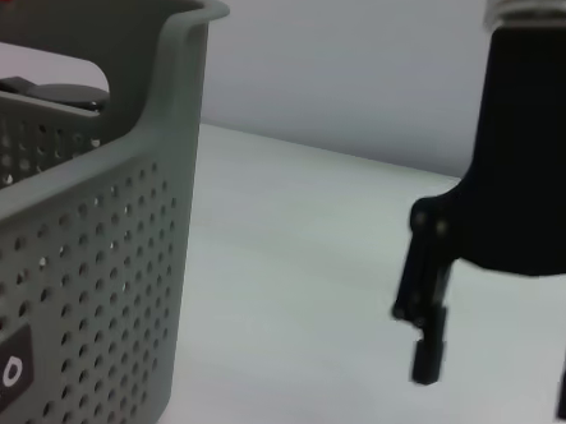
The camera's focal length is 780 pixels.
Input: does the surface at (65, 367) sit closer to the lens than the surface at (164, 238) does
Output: Yes
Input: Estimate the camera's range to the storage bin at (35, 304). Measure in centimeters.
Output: 22.6 centimeters.
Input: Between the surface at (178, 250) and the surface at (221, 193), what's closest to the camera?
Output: The surface at (178, 250), it seems.
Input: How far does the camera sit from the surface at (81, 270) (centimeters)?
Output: I'd estimate 25.3 centimeters.
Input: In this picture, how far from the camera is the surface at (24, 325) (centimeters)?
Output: I'd say 22.3 centimeters.
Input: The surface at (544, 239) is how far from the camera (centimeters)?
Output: The depth is 27.8 centimeters.
